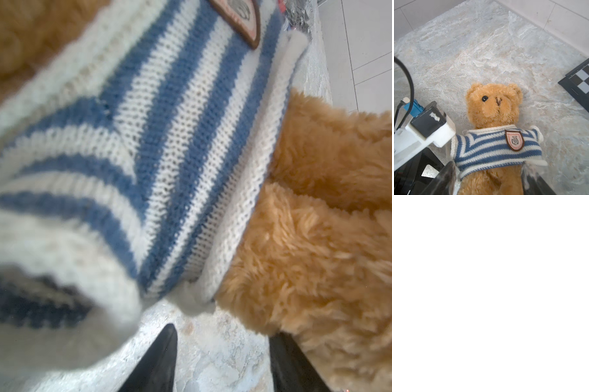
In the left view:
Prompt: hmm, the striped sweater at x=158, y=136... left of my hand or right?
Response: left

